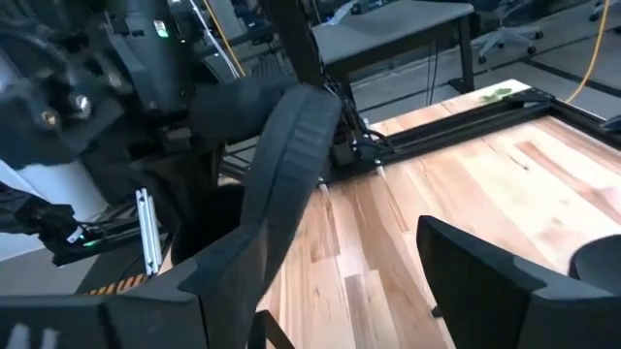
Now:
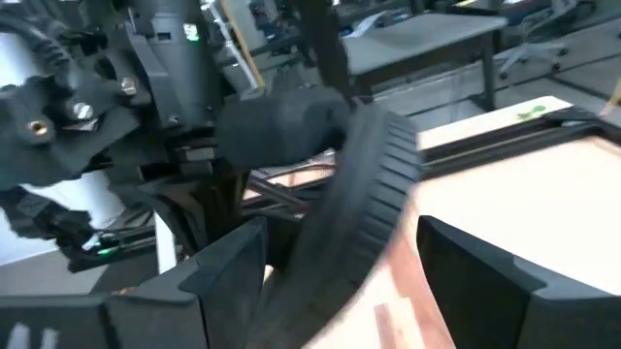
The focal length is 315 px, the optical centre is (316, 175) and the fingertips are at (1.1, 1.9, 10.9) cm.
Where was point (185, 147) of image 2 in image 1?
[164, 128]
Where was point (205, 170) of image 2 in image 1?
[184, 146]
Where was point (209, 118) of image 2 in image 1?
[182, 102]
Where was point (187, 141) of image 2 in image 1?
[166, 123]
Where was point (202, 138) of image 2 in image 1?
[178, 119]
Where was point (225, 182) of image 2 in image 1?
[202, 156]
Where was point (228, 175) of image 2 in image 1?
[204, 150]
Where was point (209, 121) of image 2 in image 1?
[183, 105]
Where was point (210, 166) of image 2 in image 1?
[188, 142]
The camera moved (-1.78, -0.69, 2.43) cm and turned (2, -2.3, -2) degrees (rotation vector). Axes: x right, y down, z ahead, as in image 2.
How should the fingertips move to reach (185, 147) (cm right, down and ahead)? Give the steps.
Same point in image 1: (164, 128)
Lens distortion: small, but the shift is too small to rely on once the turn is undone
Depth by eye ≈ 16.3 cm
Right of the camera = (x - centre x) * depth / focal length = (185 - 316) * 16.3 / 315 = -6.8 cm
Down from the camera = (y - centre y) * depth / focal length = (147 - 175) * 16.3 / 315 = -1.4 cm
From the fingertips = (right, down, depth) - fingertips = (-6.8, -1.4, 16.3) - (1.1, 1.9, 10.9) = (-7.9, -3.3, 5.4) cm
Between the fingers? no
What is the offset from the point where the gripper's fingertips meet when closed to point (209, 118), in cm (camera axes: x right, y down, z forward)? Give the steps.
Same point in image 1: (182, 102)
Lens distortion: small
Without the rotation = (182, 102) rotated by (-2, 2.3, 2) degrees = (200, 110)
Parallax in x = 200 - 209 = -9 px, too small to triangulate
Depth by eye ≈ 15.7 cm
Right of the camera = (x - centre x) * depth / focal length = (209 - 316) * 15.7 / 315 = -5.3 cm
Down from the camera = (y - centre y) * depth / focal length = (118 - 175) * 15.7 / 315 = -2.8 cm
From the fingertips = (right, down, depth) - fingertips = (-5.3, -2.8, 15.7) - (1.1, 1.9, 10.9) = (-6.4, -4.7, 4.8) cm
Between the fingers? no
